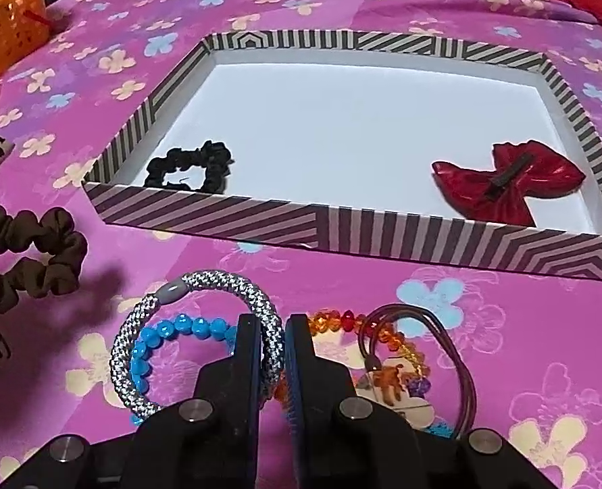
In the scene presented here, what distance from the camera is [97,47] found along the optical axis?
0.49 m

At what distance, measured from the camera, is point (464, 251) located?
8.06 inches

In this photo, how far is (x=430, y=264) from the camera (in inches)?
8.71

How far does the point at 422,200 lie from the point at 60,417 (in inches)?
9.40

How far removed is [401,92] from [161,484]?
34.0 centimetres

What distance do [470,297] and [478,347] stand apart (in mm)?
29

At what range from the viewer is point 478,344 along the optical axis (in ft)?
0.62

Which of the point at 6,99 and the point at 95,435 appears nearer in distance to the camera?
the point at 95,435

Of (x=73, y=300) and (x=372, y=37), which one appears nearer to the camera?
(x=73, y=300)

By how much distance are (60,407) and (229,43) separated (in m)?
0.35

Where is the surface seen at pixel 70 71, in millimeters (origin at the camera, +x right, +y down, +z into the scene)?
(-281, -213, 424)

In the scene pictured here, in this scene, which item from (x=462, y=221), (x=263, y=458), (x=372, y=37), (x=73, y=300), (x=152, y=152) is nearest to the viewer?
(x=263, y=458)

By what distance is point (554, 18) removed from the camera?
18.76 inches

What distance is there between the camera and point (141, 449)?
0.06 metres

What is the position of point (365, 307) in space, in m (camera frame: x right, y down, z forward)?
(0.033, 0.032, 0.208)

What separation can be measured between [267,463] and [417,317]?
0.325 ft

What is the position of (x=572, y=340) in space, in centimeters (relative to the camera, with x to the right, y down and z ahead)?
(14.4, 5.1, 18.2)

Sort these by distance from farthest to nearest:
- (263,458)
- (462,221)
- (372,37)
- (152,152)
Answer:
(372,37), (152,152), (462,221), (263,458)

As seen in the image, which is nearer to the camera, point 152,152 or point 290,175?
point 290,175

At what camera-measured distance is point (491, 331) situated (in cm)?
19.1

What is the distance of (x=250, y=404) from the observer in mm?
81

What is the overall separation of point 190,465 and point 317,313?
13.7 cm

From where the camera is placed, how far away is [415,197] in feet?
0.83
